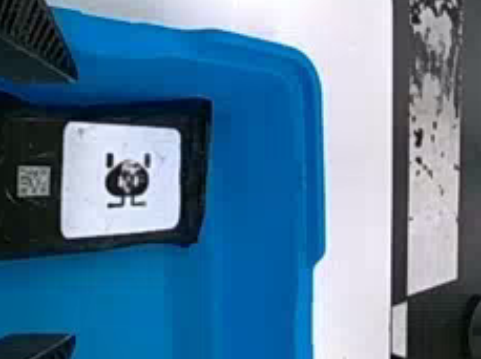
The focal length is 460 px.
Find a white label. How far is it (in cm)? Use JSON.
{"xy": [120, 158], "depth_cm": 23.1}
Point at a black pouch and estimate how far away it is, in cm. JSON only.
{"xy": [82, 177], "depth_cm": 22.0}
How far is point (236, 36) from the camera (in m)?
0.224
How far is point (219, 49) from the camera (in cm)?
21.9
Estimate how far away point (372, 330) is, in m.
0.425
